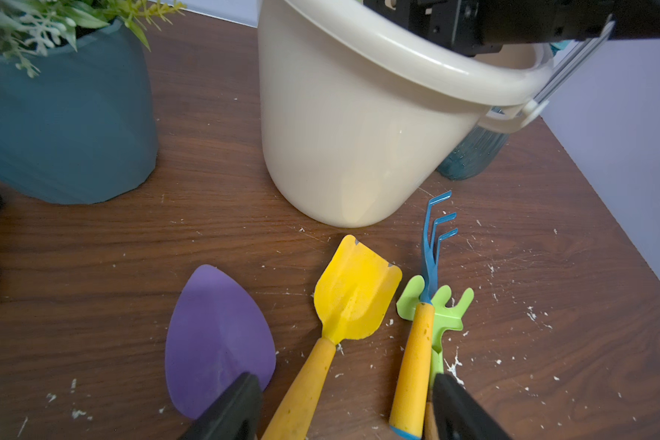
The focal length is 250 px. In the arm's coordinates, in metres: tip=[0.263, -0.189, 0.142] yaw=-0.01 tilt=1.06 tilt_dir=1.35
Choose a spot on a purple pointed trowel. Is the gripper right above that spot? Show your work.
Purple pointed trowel: at (220, 341)
Going straight down, the gripper lands at: (294, 386)
Error right in the picture ≈ -0.055 m
Error up in the picture ≈ 0.029 m
Picture right, in the arm's axes = (cos(yaw), sin(yaw)) = (cos(-0.01), sin(-0.01)) = (1.000, -0.010)
Picture up, in the arm's axes = (-sin(yaw), cos(yaw)) = (0.010, 1.000)
Move = error right × picture right + error up × picture up = -0.055 × (1.000, -0.010) + 0.029 × (0.010, 1.000) = (-0.055, 0.030) m
Goal = tip + move = (0.263, -0.189) + (-0.055, 0.030) = (0.208, -0.159) m
Distance to move = √((-0.055)² + 0.030²) = 0.063 m
Lined up (within 0.02 m)? 0.063 ≥ 0.02, so no
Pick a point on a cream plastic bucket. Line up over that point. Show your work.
Cream plastic bucket: at (373, 101)
Going straight down, the gripper lands at: (294, 386)
Error right in the picture ≈ 0.006 m
Error up in the picture ≈ 0.121 m
Picture right, in the arm's axes = (cos(yaw), sin(yaw)) = (cos(-0.01), sin(-0.01)) = (1.000, -0.010)
Picture up, in the arm's axes = (-sin(yaw), cos(yaw)) = (0.010, 1.000)
Move = error right × picture right + error up × picture up = 0.006 × (1.000, -0.010) + 0.121 × (0.010, 1.000) = (0.007, 0.121) m
Goal = tip + move = (0.263, -0.189) + (0.007, 0.121) = (0.270, -0.068) m
Distance to move = √(0.007² + 0.121²) = 0.121 m
Lined up already (within 0.02 m)? 0.121 ≥ 0.02, so no
